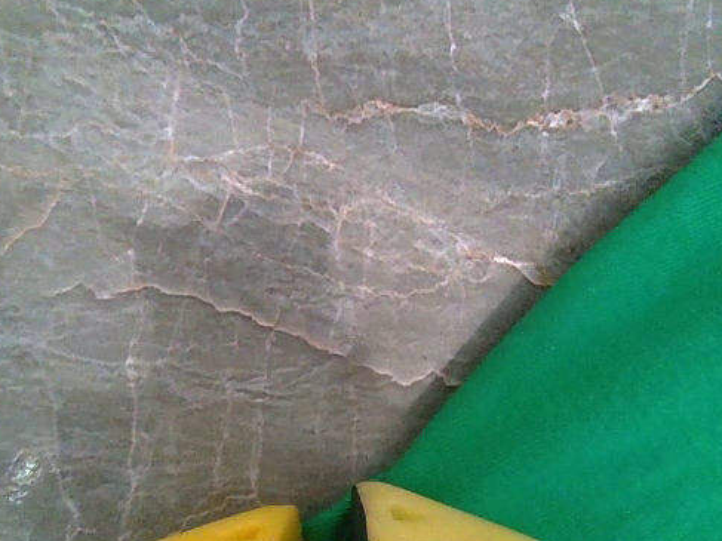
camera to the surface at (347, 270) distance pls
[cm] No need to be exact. 9 cm
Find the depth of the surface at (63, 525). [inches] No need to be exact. 3 in
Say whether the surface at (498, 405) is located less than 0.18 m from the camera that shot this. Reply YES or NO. YES
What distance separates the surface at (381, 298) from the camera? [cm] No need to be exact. 9 cm
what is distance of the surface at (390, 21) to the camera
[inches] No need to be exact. 4 in
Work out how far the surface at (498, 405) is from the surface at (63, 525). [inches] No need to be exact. 3 in
